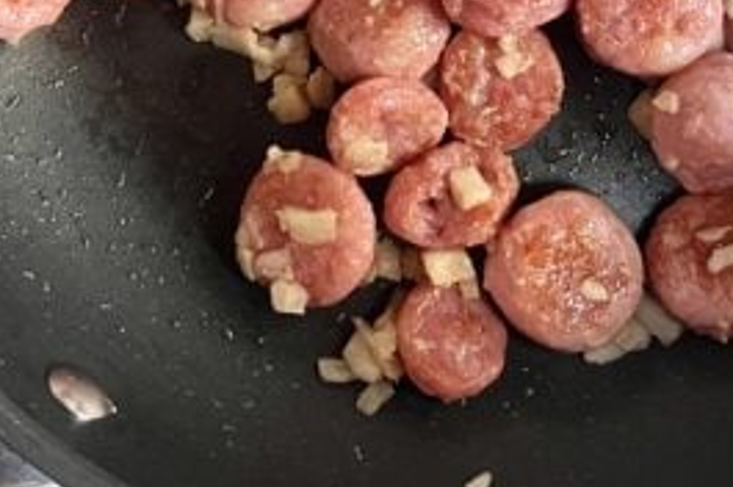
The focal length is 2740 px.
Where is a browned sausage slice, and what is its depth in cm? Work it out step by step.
Position in the image: (565, 272)
Opposite edges: (526, 206), (604, 344)
Size in the image = √((604 - 526)² + (344 - 206)²) = 159 px
Actual size ≈ 3.4 cm
Distance = focal length · actual size / size in the image = 2740 · 3.4 / 159 = 58.6 cm
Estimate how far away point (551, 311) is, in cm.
59.1
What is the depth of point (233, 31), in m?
0.615
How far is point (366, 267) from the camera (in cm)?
59.3
